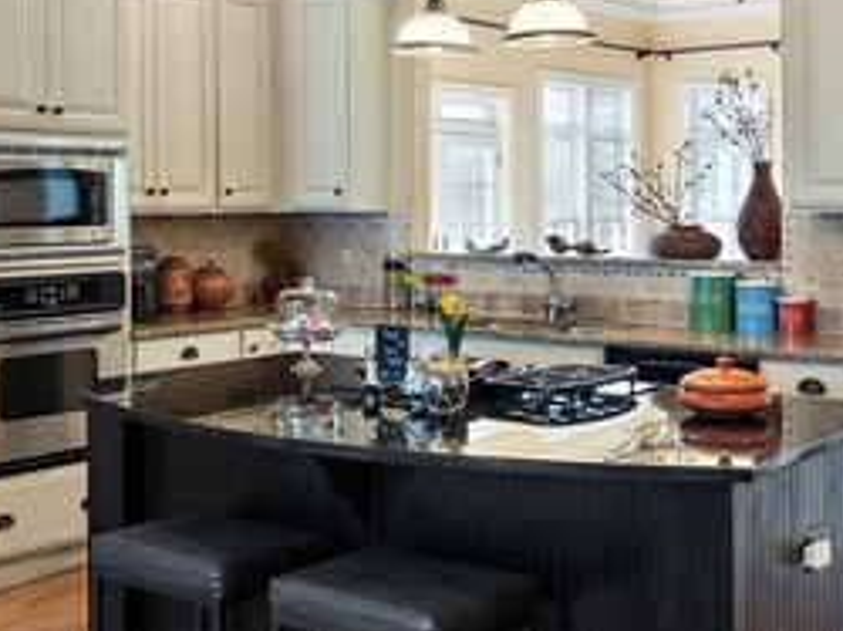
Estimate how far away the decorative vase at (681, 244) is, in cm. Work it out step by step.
Edges: (649, 244), (722, 244)
Physical size: about 29.4 cm
Apparent size = 722 - 649 = 73 px
Focal length: about 1340 px
Depth = focal length * physical size / apparent size = 1340 * 29.4 / 73 = 539.7 cm
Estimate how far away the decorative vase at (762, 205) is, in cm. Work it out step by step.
Edges: (760, 160), (759, 262)
Physical size: about 39.6 cm
Apparent size = sqrt((760 - 759)^2 + (262 - 160)^2) = 102 px
Depth = focal length * physical size / apparent size = 1340 * 39.6 / 102 = 520.2 cm
